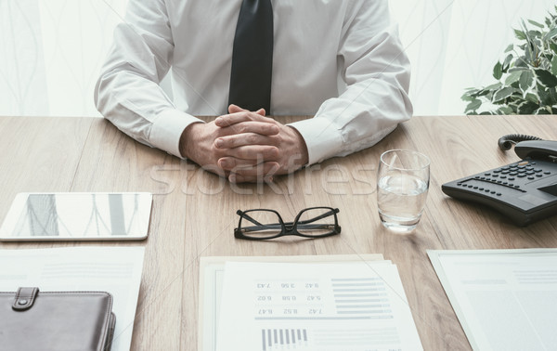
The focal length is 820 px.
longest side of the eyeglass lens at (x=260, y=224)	5.5 cm
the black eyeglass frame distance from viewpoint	110.5 cm
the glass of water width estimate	6.6 cm
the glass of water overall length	11.1 cm
